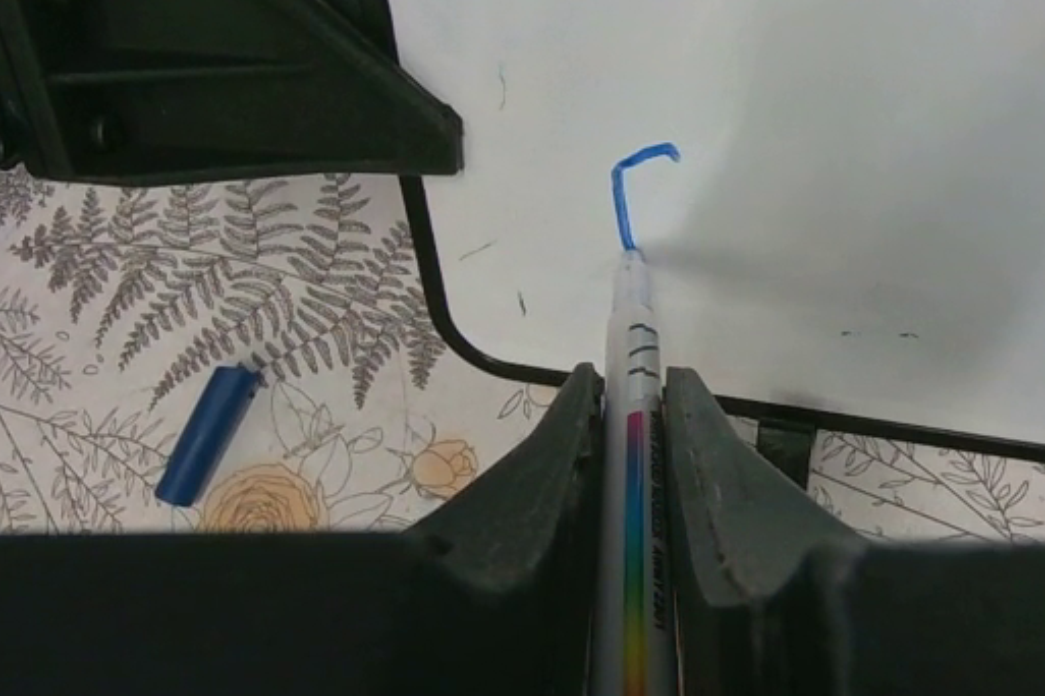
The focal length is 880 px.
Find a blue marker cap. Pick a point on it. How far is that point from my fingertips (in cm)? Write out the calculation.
Where the fingertips would meet: at (639, 389), depth: about 14.9 cm
Blue marker cap: at (208, 436), depth: about 25.5 cm
Forward = object depth - fingertip depth = 25.5 - 14.9 = 10.6 cm
Right of the fingertips: about -12.6 cm
Down from the fingertips: about 2.7 cm
Straight-line distance = sqrt(forward^2 + right^2 + down^2) = sqrt(10.6^2 + (-12.6)^2 + 2.7^2) = 16.7 cm
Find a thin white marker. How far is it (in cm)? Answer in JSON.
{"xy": [628, 316], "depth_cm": 17.2}
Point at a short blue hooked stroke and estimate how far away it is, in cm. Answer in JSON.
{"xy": [620, 196], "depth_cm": 19.6}
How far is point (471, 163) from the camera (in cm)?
20.0
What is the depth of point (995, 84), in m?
0.160
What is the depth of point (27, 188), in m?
0.298
